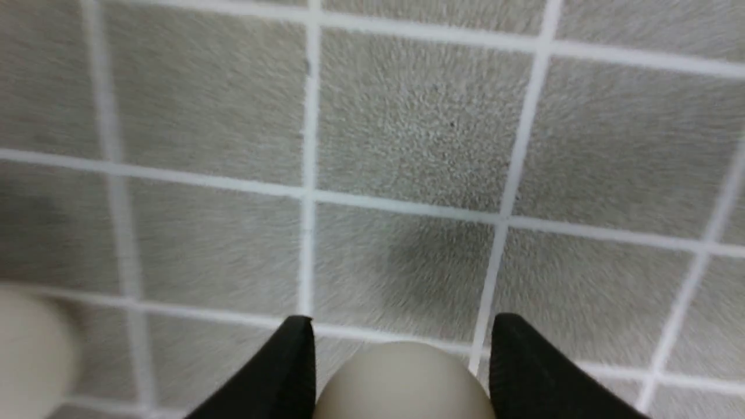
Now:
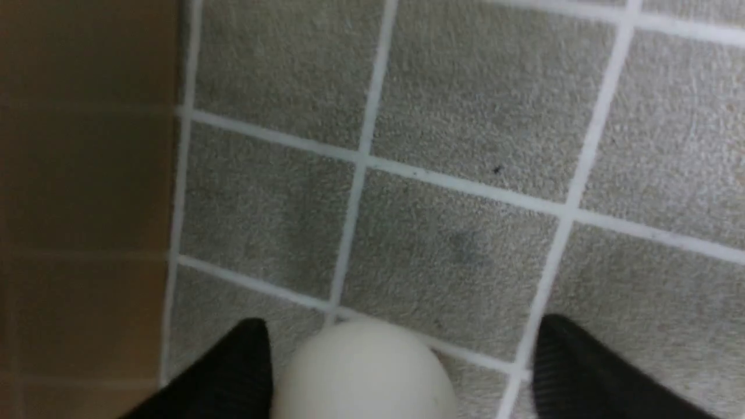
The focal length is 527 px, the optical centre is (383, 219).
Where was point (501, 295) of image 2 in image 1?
[92, 260]
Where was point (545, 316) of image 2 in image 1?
on the gripper
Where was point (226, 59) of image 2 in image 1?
out of view
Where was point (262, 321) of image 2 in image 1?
on the gripper
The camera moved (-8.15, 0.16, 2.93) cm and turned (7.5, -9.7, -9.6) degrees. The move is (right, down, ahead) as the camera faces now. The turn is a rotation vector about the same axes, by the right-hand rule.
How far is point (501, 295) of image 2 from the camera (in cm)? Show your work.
Same point in image 1: (92, 260)
Lens distortion: small
Without the rotation = (92, 260) rotated by (-7.5, 9.7, 9.6) degrees = (188, 285)
Disparity in x = 188 − 501 = -313 px
Pixels from centre = 188 − 383 = -195 px
Depth = (focal length × move right − pixels from centre × move ahead) ÷ disparity = (527 × (-8.15) − (-195) × 2.93) ÷ (-313) = (-4295.05 − (-571.35)) ÷ (-313) = -3723.7 ÷ (-313) = 11.9 cm
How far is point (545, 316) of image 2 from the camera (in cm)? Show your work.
Same point in image 1: it moves with the camera, so can't triangulate
Depth by eye ≈ 11.3 cm
